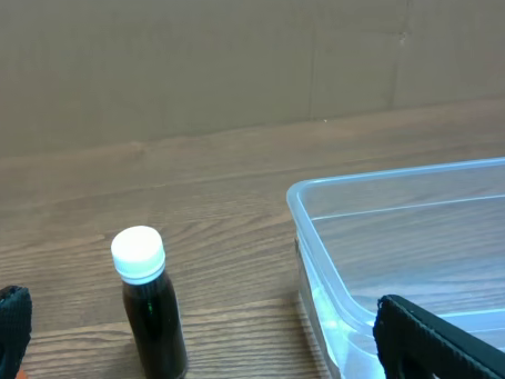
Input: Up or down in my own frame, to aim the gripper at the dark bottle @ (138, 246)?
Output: Down.
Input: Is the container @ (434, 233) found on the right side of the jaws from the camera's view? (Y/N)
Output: Y.
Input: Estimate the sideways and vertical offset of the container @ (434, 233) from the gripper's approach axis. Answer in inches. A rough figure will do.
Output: Right: 8 inches / down: 4 inches.
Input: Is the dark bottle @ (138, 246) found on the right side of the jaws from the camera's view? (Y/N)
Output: N.
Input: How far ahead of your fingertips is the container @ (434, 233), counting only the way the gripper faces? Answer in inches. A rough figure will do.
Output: 7 inches.
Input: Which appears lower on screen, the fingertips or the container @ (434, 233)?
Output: The fingertips.
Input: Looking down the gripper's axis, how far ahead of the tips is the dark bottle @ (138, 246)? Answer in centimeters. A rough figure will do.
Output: 10 centimeters.
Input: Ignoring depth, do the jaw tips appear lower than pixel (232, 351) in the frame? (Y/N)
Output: N.
